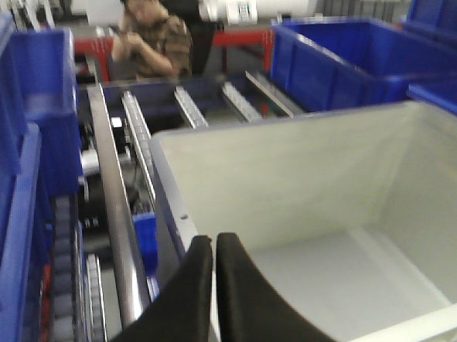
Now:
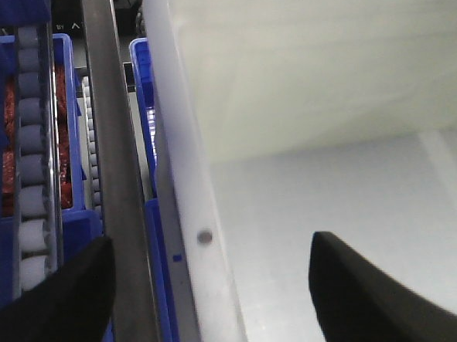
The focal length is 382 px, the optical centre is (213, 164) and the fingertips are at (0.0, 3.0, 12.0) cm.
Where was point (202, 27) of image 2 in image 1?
[179, 155]
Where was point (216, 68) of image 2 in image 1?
[190, 179]
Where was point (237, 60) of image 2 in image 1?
[201, 172]
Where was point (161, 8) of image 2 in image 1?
[157, 143]
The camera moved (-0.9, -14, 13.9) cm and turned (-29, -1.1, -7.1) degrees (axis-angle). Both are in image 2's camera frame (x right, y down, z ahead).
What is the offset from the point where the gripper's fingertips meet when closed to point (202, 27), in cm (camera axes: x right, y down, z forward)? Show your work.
Same point in image 1: (179, 155)
Lens distortion: small
Corrected for the turn = (179, 155) rotated by (29, 1.1, 7.1) degrees = (197, -64)
Disparity in y = -64 - 27 = -91 px
Pixels from centre = -64 - 164 = -228 px
Depth = (focal length * move down - pixels from centre * move ahead) / disparity = (382 * (-14) - (-228) * 13.9) / (-91) = (-5348 - (-3169.2)) / (-91) = -2178.8 / (-91) = 23.9 cm
Right of the camera = (x - centre x) * depth / focal length = (202 - 213) * 23.9 / 382 = -0.7 cm
Down from the camera = (y - centre y) * depth / focal length = (27 - 164) * 23.9 / 382 = -8.6 cm
Offset = (right, down, depth) - fingertips = (-0.7, -8.6, 23.9) - (0.0, 3.0, 12.0) = (-0.7, -11.6, 11.9) cm
Between the fingers? no
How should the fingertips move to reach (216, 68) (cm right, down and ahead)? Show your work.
Same point in image 1: (190, 179)
Lens distortion: small
Corrected for the turn = (190, 179) rotated by (29, 1.1, 7.1) degrees = (206, -31)
Disparity in y = -31 - 68 = -99 px
Pixels from centre = -31 - 164 = -195 px
Depth = (focal length * move down - pixels from centre * move ahead) / disparity = (382 * (-14) - (-195) * 13.9) / (-99) = (-5348 - (-2710.5)) / (-99) = -2637.5 / (-99) = 26.6 cm
Right of the camera = (x - centre x) * depth / focal length = (216 - 213) * 26.6 / 382 = 0.2 cm
Down from the camera = (y - centre y) * depth / focal length = (68 - 164) * 26.6 / 382 = -6.7 cm
Offset = (right, down, depth) - fingertips = (0.2, -6.7, 26.6) - (0.0, 3.0, 12.0) = (0.2, -9.7, 14.6) cm
Between the fingers? no
